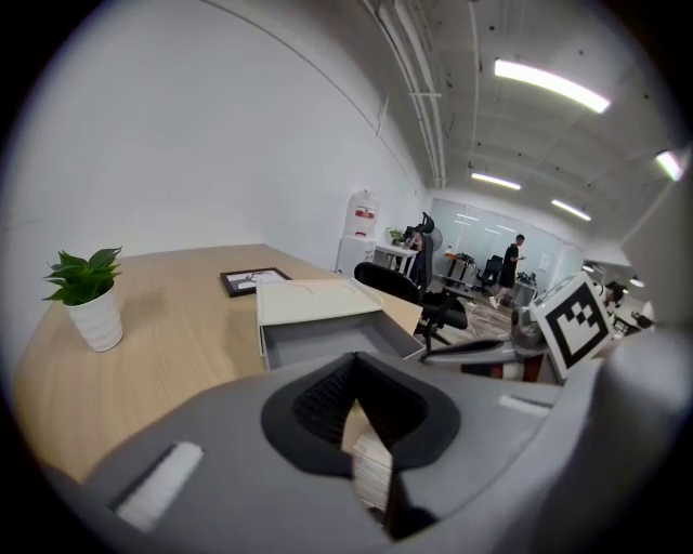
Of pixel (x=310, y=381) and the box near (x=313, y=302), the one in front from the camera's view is pixel (x=310, y=381).
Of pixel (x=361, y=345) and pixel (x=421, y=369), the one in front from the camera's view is pixel (x=421, y=369).
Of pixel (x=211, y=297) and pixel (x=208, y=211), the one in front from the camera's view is pixel (x=211, y=297).
